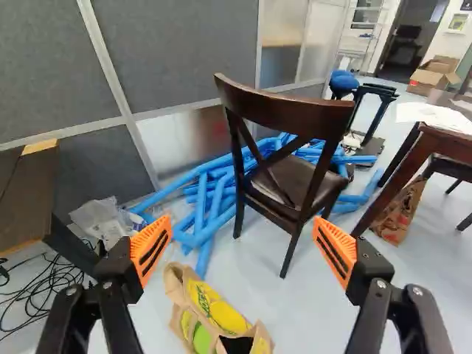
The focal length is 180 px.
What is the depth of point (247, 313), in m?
0.829
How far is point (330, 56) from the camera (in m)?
1.567
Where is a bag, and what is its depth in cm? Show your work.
Location: (391, 225)
Opposite edges: (382, 237), (424, 187)
Size in pixels = √((424 − 382)² + (237 − 187)²) = 65 px
Actual size ≈ 41.3 cm
Depth = focal length × actual size ÷ size in pixels = 180 × 41.3 ÷ 65 = 114.4 cm
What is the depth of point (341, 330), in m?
0.781
